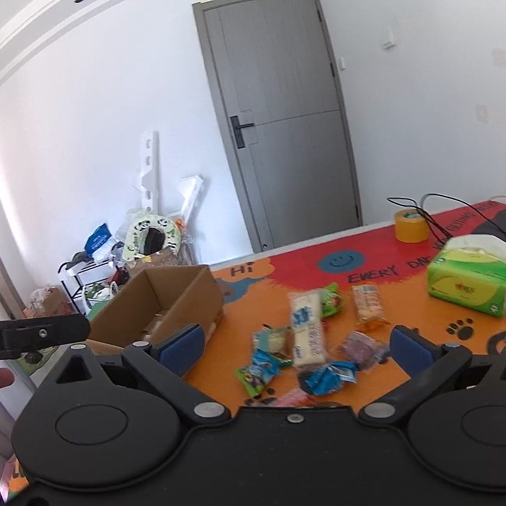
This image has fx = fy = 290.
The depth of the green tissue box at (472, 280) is 35.2 centimetres.
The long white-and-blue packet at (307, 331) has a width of 4.1 centimetres.
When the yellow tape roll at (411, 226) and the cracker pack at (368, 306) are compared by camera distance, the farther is the yellow tape roll.
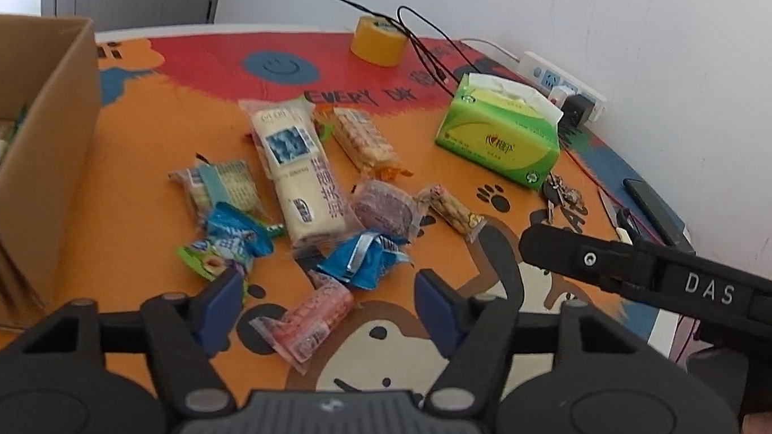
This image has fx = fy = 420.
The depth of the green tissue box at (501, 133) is 41.6 centimetres.
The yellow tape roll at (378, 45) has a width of 8.0 centimetres.
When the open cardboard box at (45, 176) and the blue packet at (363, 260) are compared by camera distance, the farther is the blue packet.
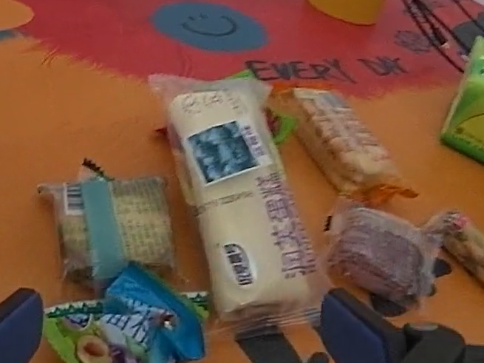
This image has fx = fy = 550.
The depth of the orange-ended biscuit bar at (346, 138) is 30.7 centimetres.
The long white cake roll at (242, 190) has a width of 4.3 centimetres.
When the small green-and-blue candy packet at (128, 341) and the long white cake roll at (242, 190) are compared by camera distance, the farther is the long white cake roll.
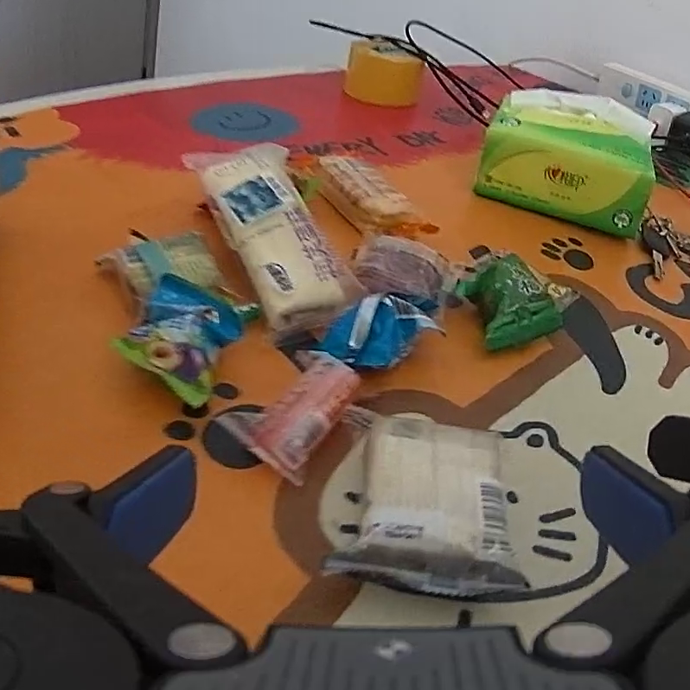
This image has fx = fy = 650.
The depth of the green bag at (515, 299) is 33.1 centimetres.
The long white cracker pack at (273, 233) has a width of 4.3 centimetres.
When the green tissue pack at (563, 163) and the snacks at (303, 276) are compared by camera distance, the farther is the green tissue pack.
